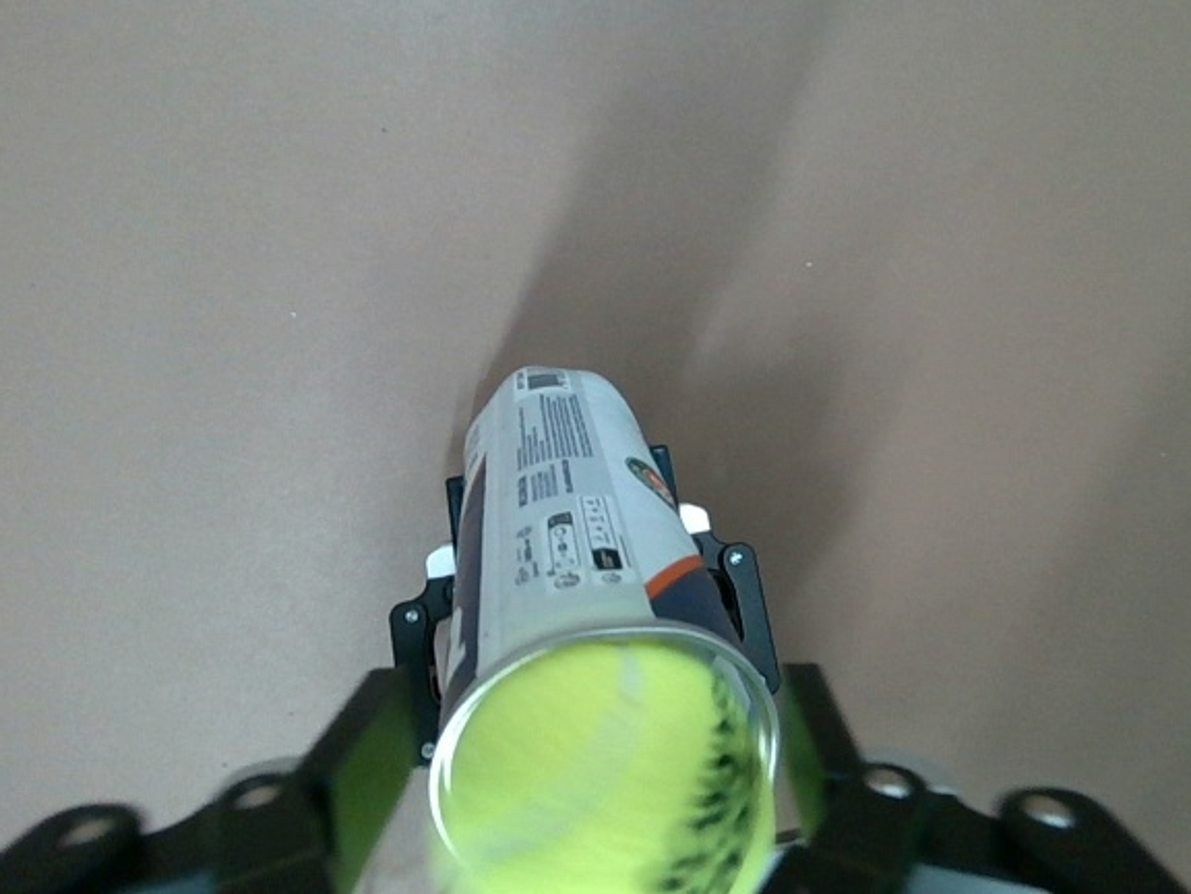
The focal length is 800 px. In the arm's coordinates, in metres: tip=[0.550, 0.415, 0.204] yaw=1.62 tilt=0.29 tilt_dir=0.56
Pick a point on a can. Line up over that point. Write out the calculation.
Can: at (575, 551)
Where the gripper would land: (594, 692)
Error right in the image ≈ -0.001 m
Error up in the image ≈ 0.020 m
Image right, in the arm's axes = (cos(yaw), sin(yaw)) = (cos(1.62), sin(1.62)) = (-0.049, 0.999)
Image up, in the arm's axes = (-sin(yaw), cos(yaw)) = (-0.999, -0.049)
Move = error right × image right + error up × image up = -0.001 × (-0.049, 0.999) + 0.020 × (-0.999, -0.049) = (-0.020, -0.002) m
New position = tip + move = (0.550, 0.415) + (-0.020, -0.002) = (0.530, 0.413) m
Length of the move = √((-0.020)² + (-0.002)²) = 0.02010 m
Lined up to begin with (within 0.02 m)? 0.02010 ≥ 0.02, so no
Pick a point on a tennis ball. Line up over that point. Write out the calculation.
Tennis ball: at (604, 770)
Where the gripper would land: (594, 692)
Error right in the image ≈ 0.000 m
Error up in the image ≈ -0.002 m
Image right, in the arm's axes = (cos(yaw), sin(yaw)) = (cos(1.62), sin(1.62)) = (-0.049, 0.999)
Image up, in the arm's axes = (-sin(yaw), cos(yaw)) = (-0.999, -0.049)
Move = error right × image right + error up × image up = 0.000 × (-0.049, 0.999) + (-0.002) × (-0.999, -0.049) = (0.002, 0.000) m
New position = tip + move = (0.550, 0.415) + (0.002, 0.000) = (0.552, 0.415) m
Length of the move = √(0.002² + 0.000²) = 0.002 m
Lined up to begin with (within 0.02 m)? 0.002 < 0.02, so yes
